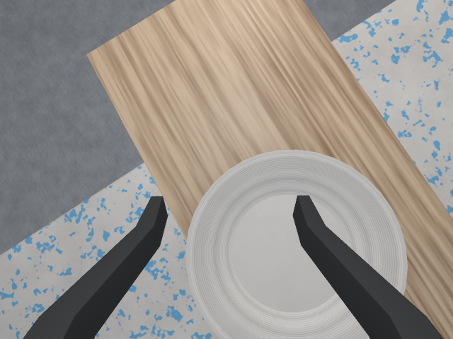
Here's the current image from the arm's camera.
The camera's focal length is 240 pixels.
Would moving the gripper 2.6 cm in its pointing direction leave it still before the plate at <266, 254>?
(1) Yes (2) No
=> 1
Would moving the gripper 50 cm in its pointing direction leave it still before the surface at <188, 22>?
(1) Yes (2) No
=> 2
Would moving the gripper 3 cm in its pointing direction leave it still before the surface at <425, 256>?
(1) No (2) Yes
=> 2
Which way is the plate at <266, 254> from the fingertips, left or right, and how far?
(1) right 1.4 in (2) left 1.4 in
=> 1
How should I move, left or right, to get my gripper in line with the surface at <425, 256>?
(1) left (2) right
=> 2
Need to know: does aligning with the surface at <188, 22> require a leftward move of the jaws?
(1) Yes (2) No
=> 1
